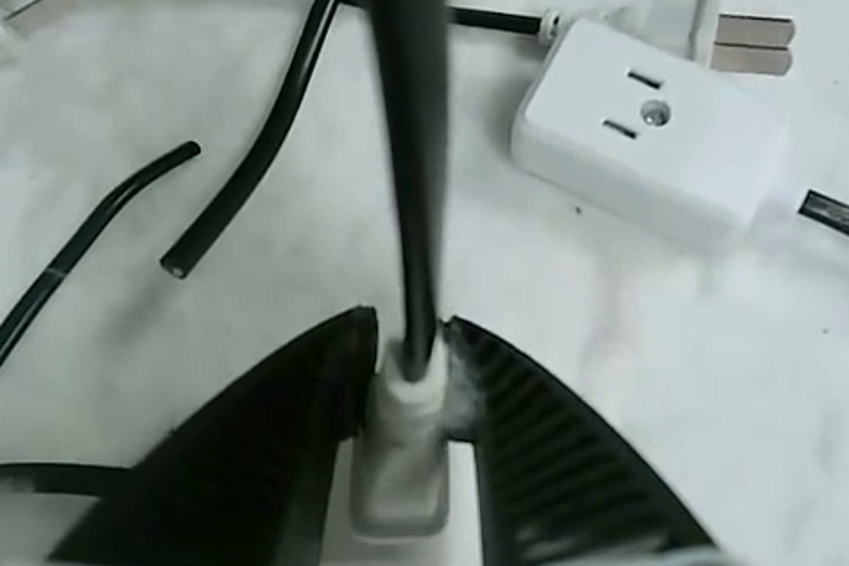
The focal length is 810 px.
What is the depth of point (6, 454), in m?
0.153
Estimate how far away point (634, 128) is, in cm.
15.0
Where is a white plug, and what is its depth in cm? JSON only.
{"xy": [398, 471], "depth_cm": 12.0}
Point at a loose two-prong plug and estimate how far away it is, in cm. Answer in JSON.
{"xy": [737, 38], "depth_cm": 17.4}
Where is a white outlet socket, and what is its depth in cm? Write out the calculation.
Location: (656, 133)
Endpoints: (619, 214), (690, 61)
Apparent size = √((690 - 619)² + (214 - 61)²) = 169 px
Actual size ≈ 3.2 cm
Distance = focal length × actual size / apparent size = 810 × 3.2 / 169 = 15.3 cm
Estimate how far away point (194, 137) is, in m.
0.175
